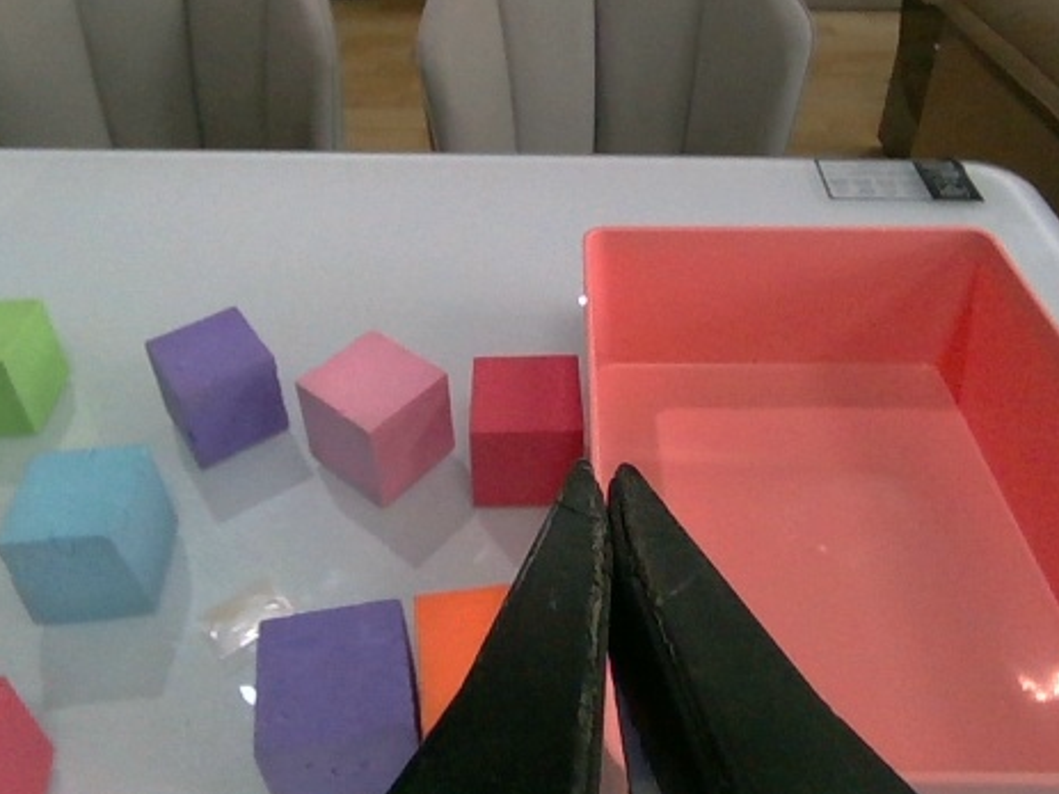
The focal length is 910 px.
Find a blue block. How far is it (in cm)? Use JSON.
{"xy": [85, 534], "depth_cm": 41.9}
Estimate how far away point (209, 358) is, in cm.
52.4
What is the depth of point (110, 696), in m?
0.423
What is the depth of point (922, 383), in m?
0.581
